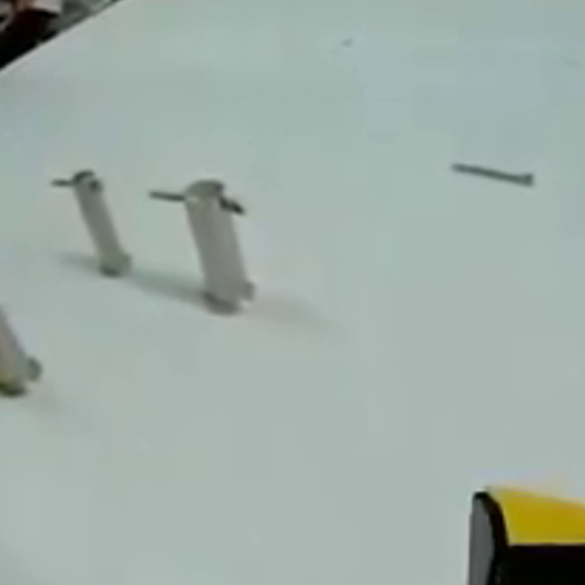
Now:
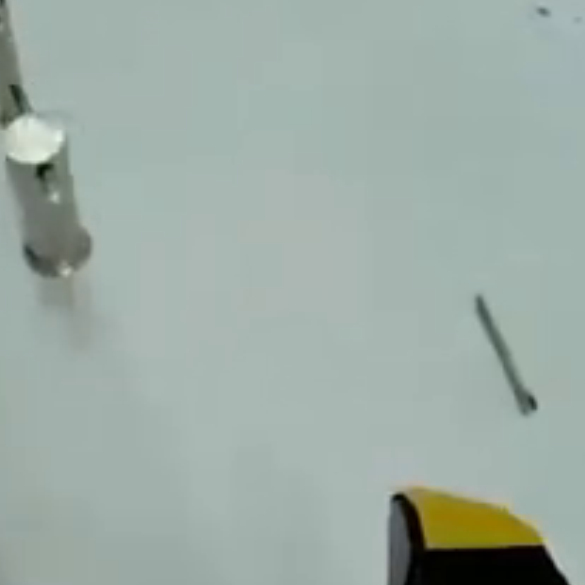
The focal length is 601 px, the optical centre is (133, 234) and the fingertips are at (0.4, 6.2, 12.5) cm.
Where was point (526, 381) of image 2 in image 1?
[518, 172]
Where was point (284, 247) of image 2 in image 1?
[342, 217]
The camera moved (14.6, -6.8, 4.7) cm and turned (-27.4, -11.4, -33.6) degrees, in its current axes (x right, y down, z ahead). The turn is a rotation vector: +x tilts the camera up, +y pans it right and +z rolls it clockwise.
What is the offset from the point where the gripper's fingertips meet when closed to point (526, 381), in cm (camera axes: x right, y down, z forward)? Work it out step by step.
Match in image 1: (518, 172)
Lens distortion: too large to triangulate
Depth ≈ 19.2 cm
Right of the camera ≈ 15.2 cm
Down from the camera ≈ 5.7 cm
Offset = (right, down, depth) − fingertips = (15.2, 5.7, 19.2) − (0.4, 6.2, 12.5) = (14.8, -0.5, 6.7) cm
If I closed now, would that point be between the fingertips? no
